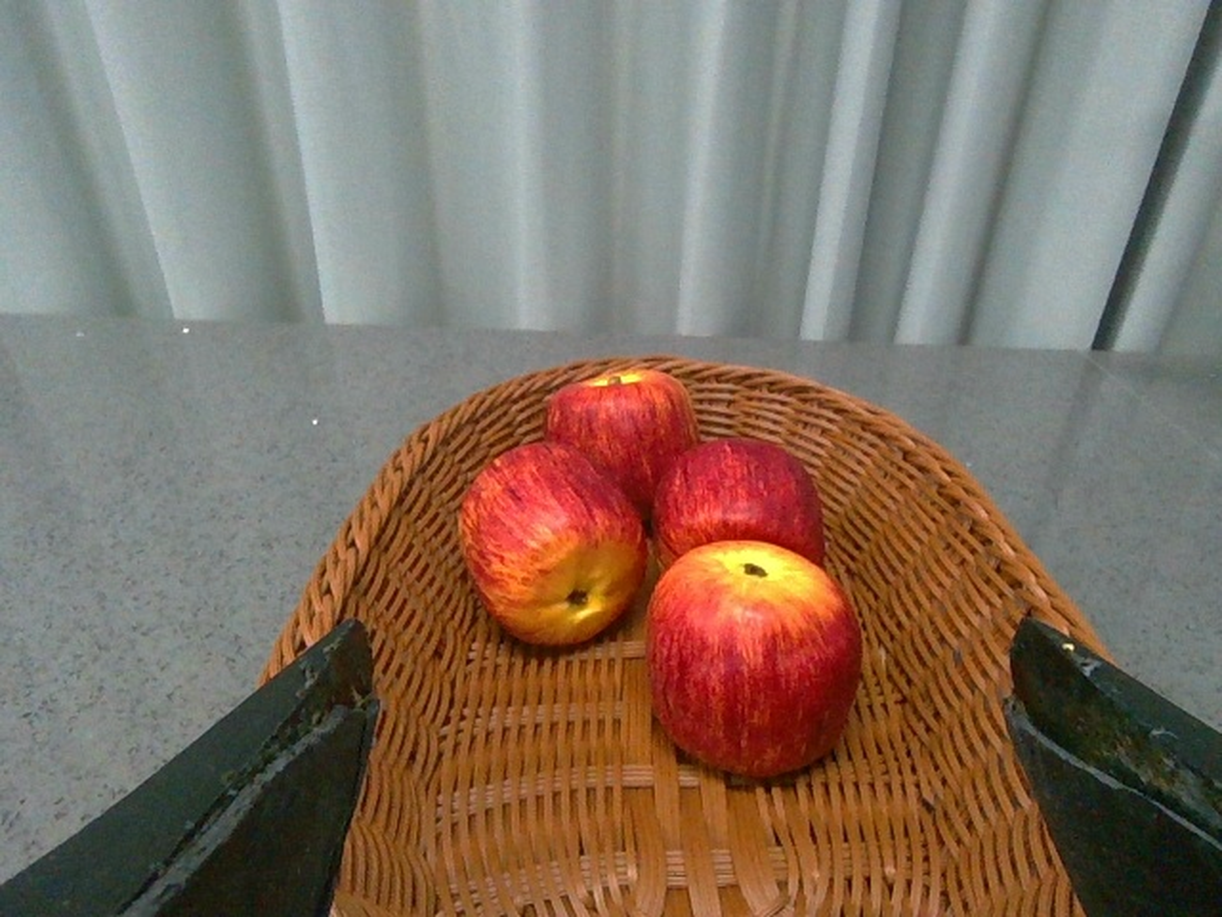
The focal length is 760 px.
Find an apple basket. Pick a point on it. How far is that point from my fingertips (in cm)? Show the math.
Where the fingertips would meet: pixel (676, 630), depth ~ 10.2 cm
Apple basket: pixel (527, 791), depth ~ 24.1 cm
Forward = object depth - fingertip depth = 24.1 - 10.2 = 13.9 cm
Right of the fingertips ~ -3.5 cm
Down from the fingertips ~ 8.1 cm
Total distance = sqrt(forward**2 + right**2 + down**2) = sqrt(13.9**2 + (-3.5)**2 + 8.1**2) = 16.5 cm
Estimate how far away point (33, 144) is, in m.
0.599
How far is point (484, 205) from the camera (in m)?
0.613
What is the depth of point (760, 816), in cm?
23.3
